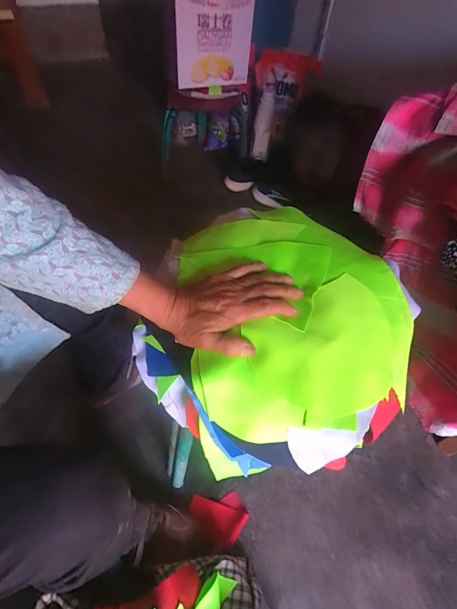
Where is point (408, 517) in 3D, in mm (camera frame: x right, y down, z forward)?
(360, 427, 664)

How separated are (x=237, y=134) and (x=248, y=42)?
0.44 metres

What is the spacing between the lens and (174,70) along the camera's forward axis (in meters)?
1.23

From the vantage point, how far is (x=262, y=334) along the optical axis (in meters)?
0.36

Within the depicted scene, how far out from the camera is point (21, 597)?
565mm

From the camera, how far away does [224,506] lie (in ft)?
2.16

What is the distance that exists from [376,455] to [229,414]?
0.54m

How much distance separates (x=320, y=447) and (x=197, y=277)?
0.790ft

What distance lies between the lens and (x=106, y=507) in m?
0.30

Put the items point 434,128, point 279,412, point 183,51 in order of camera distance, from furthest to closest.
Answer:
point 183,51, point 434,128, point 279,412

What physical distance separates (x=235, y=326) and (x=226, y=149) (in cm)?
112.5

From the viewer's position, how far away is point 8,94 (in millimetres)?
1524

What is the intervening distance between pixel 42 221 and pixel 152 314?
5.64 inches

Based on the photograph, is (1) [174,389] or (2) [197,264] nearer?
(1) [174,389]

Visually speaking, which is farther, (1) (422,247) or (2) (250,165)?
(2) (250,165)

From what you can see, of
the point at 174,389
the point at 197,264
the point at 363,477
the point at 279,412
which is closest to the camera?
the point at 279,412

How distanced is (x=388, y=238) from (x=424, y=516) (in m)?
0.56

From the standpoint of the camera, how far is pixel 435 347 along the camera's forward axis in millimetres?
615

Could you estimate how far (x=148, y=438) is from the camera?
2.414ft

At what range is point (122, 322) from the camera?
0.58m

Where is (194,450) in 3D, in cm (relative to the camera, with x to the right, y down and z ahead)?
(-7.2, 31.1, 69.9)

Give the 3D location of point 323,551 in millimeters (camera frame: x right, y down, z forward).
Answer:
(179, 470, 629)

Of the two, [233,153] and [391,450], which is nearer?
[391,450]
